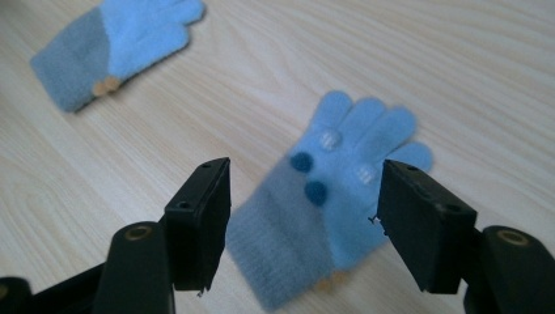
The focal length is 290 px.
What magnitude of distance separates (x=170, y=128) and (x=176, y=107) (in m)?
0.016

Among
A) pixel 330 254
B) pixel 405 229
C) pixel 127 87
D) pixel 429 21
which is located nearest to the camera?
pixel 405 229

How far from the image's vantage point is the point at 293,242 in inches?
5.99

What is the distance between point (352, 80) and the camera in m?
0.185

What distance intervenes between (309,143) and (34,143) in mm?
203

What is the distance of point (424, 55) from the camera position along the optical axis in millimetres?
182

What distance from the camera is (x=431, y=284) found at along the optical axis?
72 mm

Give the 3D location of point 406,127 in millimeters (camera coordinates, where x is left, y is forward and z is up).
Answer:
(-76, 166, 17)

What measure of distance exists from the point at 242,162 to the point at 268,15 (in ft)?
0.369

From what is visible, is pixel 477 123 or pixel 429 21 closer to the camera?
pixel 477 123

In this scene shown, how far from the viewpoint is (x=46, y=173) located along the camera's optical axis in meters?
0.201

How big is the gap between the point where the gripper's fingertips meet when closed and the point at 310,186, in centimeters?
4.7

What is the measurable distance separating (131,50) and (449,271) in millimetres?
227

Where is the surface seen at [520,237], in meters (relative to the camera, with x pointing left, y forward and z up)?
(-0.055, 0.064, -0.018)

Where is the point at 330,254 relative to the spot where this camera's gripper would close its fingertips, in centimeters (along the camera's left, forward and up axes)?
(-2.0, 3.9, -4.6)

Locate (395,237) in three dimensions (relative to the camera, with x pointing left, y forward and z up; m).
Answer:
(-0.038, 0.092, -0.026)

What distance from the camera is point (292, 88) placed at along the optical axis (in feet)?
0.622

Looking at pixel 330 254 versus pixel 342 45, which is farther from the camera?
pixel 342 45

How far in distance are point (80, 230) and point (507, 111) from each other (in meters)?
0.275

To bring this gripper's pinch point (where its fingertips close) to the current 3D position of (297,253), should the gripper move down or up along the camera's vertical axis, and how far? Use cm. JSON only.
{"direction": "down", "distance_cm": 4.5}

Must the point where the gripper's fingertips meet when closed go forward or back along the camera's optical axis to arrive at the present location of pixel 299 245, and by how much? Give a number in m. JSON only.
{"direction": "forward", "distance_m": 0.040}

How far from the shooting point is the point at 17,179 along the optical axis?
0.203m

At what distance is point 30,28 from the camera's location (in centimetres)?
24.1

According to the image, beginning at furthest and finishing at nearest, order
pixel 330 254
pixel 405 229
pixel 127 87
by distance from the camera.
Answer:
pixel 127 87 → pixel 330 254 → pixel 405 229

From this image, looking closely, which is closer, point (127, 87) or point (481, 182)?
point (481, 182)

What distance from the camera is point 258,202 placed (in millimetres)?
163

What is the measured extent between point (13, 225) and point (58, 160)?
5.1cm
